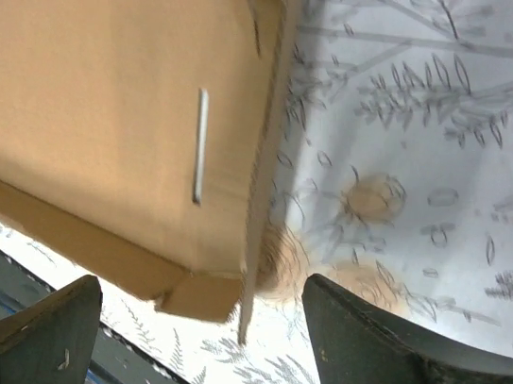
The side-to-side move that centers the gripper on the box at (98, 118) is 2in left.
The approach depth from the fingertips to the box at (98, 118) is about 4in.
